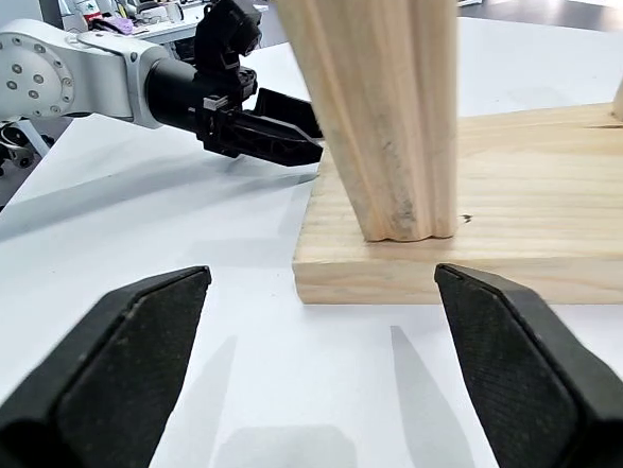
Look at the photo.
I'm trying to tell which is farther from the camera, pixel (258, 136) or pixel (364, 150). pixel (258, 136)
Using depth, how far is pixel (201, 219) from pixel (407, 30) (cm)? Round it. 20
What's the z-distance of pixel (407, 30) from the camera (cm)? Round it. 9
Check the photo: how much farther is pixel (135, 76) than pixel (573, 263) (cm)? Round it. 13
Kindly provide the distance between pixel (258, 136) and pixel (236, 215). (Unit: cm) Round it. 6
